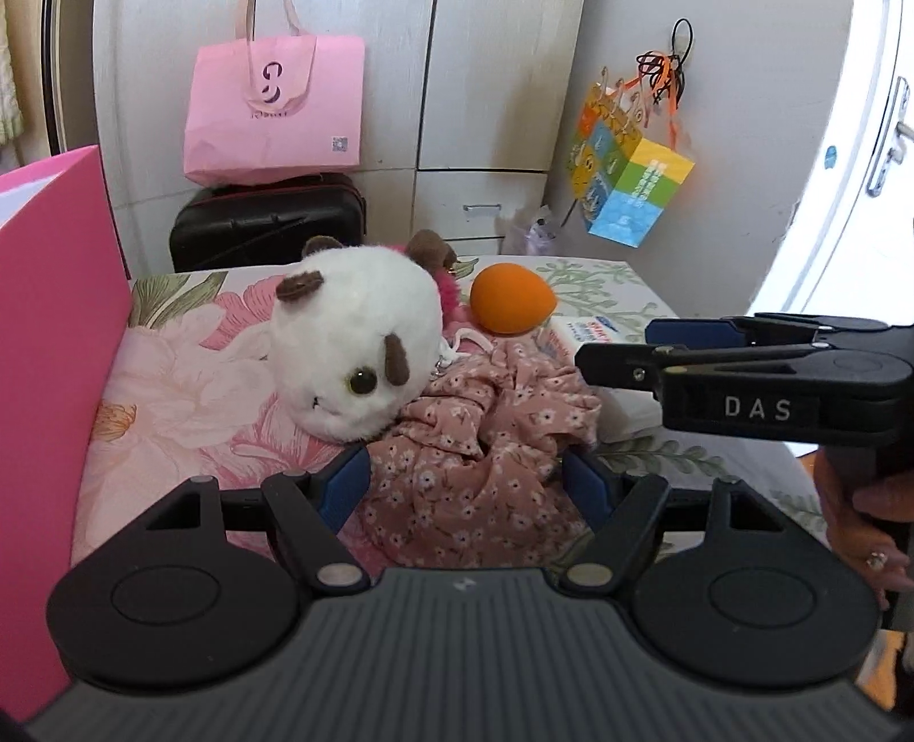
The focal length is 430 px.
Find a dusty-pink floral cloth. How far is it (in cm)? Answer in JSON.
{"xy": [458, 493], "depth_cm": 14.1}
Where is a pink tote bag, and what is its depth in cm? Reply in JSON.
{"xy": [274, 109], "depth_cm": 58.3}
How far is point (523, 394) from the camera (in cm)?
15.8
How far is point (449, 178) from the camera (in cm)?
92.9
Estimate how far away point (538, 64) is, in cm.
78.7
